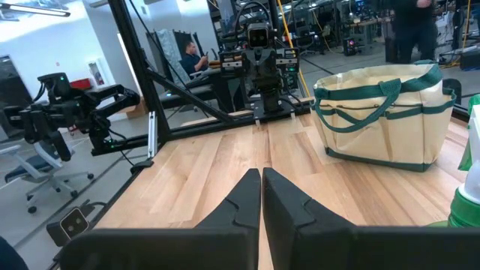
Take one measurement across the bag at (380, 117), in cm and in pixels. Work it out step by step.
Actual size ≈ 18.3 cm
Opposite edges: (373, 163), (389, 65)
Apparent size = √((389 - 373)² + (163 - 65)²) = 99 px
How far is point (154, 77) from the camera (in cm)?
73.0
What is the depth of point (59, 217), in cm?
39.6
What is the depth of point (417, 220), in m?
0.292
